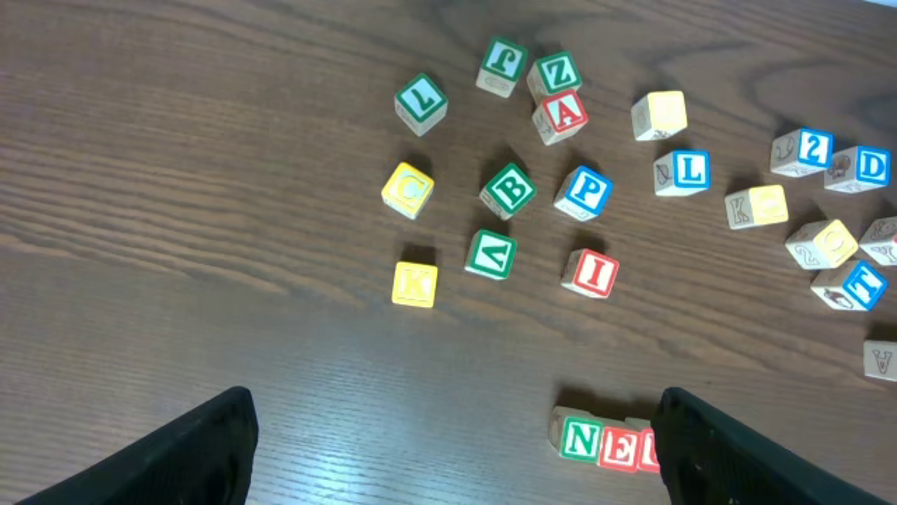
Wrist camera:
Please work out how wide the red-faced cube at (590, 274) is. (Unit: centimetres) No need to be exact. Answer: About 4 cm
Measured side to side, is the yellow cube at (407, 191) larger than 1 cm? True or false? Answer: True
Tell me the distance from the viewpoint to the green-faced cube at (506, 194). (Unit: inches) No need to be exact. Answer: About 14 in
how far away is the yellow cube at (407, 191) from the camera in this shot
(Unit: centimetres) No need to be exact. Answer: About 34 cm
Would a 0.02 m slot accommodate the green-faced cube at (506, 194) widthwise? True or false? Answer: False
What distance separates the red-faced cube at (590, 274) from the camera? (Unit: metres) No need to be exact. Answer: About 0.34 m
